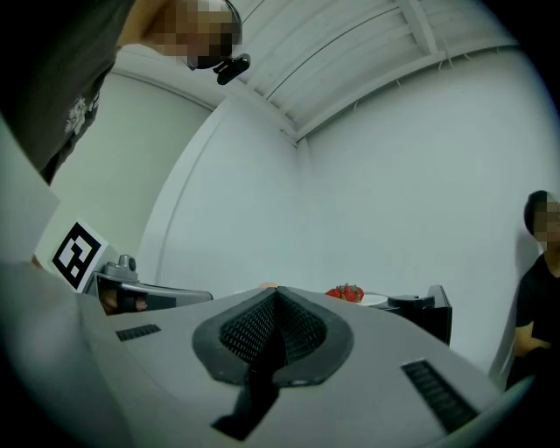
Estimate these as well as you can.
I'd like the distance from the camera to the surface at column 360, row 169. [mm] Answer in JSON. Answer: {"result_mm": 917}
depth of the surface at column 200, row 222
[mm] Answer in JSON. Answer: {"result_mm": 625}
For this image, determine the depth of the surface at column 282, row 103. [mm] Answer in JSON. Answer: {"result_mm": 1268}
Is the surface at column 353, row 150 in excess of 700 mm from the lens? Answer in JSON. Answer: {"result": true}
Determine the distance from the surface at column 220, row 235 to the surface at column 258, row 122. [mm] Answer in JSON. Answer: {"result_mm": 1221}
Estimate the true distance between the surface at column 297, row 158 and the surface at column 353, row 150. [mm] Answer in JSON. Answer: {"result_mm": 656}
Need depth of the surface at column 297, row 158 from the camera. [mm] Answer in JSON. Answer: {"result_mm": 1462}
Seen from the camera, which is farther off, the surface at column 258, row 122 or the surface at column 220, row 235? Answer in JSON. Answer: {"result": "surface at column 258, row 122"}
